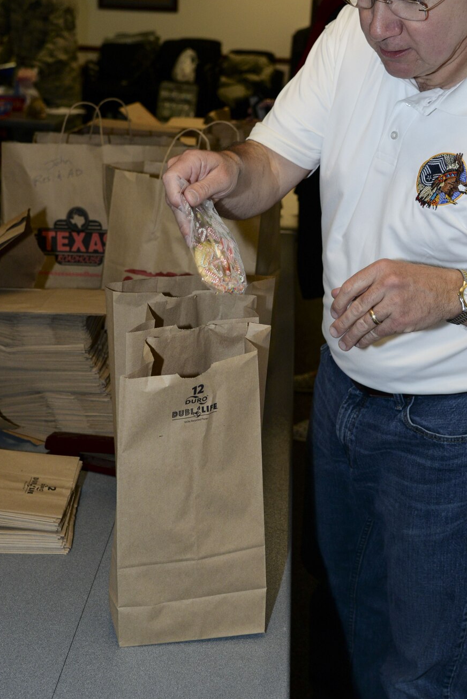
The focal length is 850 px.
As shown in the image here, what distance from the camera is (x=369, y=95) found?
47.5 inches

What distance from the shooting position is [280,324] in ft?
6.82

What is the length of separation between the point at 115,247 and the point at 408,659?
34.9 inches

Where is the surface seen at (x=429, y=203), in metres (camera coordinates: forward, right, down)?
(1.12, 0.26, -0.19)

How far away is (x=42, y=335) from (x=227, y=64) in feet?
25.2

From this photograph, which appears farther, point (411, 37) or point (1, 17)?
point (1, 17)

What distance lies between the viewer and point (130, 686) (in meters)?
0.95

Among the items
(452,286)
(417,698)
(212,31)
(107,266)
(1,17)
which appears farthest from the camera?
(212,31)

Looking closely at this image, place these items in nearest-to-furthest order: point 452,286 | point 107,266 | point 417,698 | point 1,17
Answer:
point 452,286 < point 417,698 < point 107,266 < point 1,17

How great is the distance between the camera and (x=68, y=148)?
1.86m

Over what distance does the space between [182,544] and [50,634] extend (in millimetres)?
193

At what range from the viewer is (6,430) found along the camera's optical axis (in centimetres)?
144

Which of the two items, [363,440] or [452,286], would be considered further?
[363,440]

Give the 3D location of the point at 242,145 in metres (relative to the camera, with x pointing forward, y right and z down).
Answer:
(1.34, 0.02, -0.33)

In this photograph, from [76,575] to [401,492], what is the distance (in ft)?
1.52

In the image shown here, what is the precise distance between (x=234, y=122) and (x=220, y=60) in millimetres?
6518

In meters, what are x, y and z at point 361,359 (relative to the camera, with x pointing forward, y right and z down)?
(1.25, 0.19, 0.01)

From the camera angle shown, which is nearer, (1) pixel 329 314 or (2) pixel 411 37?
(2) pixel 411 37

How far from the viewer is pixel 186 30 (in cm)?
911

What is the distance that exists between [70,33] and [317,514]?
180 inches

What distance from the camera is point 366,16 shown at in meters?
1.05

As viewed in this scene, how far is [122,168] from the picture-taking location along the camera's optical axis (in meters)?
1.72

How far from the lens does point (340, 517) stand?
1.46m
